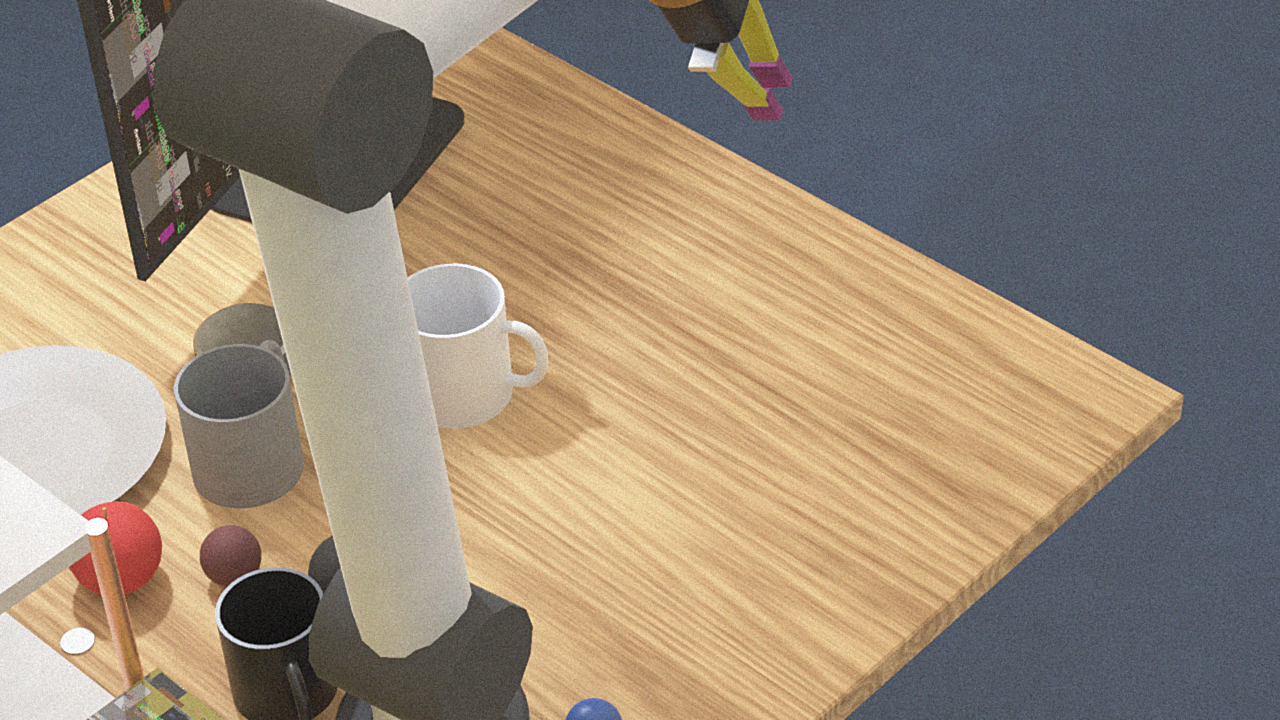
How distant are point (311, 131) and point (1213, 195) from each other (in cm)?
247.3

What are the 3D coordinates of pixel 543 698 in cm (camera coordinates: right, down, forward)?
(-7.1, 25.0, 197.5)

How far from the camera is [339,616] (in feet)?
6.029

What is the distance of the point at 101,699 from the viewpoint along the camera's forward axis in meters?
1.968

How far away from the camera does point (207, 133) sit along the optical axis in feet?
4.865

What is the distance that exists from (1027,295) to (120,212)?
1.516 metres

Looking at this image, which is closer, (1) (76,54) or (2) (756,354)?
(2) (756,354)

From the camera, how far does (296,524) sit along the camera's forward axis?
83.37 inches

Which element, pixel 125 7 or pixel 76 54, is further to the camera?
pixel 76 54

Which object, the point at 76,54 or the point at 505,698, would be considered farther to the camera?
the point at 76,54

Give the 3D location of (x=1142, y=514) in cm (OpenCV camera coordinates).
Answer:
(61.2, 18.8, 326.1)

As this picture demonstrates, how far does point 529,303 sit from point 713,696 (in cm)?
47.1

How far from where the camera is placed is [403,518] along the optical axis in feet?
5.622

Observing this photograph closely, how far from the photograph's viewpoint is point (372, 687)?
183.5 cm

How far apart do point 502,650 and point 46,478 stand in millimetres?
506

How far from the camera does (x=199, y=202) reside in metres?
2.241

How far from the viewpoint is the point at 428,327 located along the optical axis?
222.6cm
